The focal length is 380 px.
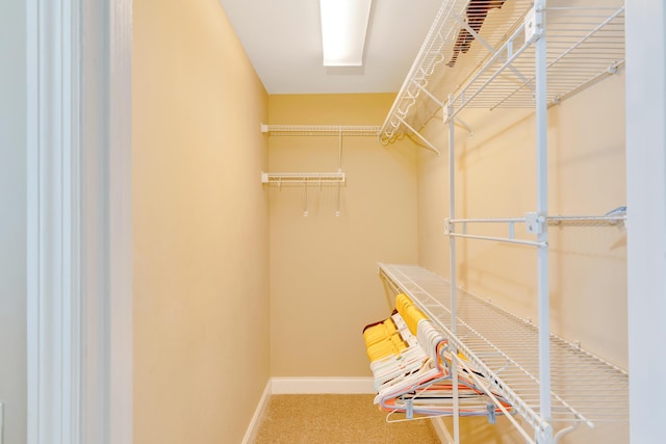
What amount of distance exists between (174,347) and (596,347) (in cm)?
131

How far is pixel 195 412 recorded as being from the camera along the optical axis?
1.50 m

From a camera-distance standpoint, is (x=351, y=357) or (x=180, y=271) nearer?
(x=180, y=271)

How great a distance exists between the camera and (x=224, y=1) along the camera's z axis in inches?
73.7

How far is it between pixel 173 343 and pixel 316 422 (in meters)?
1.72

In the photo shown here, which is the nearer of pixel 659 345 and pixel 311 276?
pixel 659 345

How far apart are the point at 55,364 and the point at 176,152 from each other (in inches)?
36.4

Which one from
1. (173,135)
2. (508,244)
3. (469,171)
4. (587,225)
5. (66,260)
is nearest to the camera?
(66,260)

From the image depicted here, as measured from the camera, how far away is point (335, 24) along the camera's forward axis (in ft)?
6.51

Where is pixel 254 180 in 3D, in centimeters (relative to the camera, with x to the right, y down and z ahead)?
(-55, -29, 265)

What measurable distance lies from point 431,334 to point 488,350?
33 cm

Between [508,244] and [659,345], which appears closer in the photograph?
[659,345]

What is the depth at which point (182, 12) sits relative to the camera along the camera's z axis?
4.65ft

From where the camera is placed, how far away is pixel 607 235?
3.29 feet

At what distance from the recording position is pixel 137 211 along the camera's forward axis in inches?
42.5

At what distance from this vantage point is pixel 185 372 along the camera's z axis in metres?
1.43

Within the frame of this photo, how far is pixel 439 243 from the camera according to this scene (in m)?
2.58

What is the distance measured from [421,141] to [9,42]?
107 inches

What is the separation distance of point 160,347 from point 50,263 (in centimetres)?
77

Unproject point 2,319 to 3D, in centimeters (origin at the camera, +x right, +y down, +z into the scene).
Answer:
(-51, 15, 59)

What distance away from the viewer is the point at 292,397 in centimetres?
308

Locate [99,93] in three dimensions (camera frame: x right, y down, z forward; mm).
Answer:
(-364, -201, 596)

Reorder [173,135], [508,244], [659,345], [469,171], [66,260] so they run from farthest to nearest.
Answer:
[469,171], [508,244], [173,135], [66,260], [659,345]
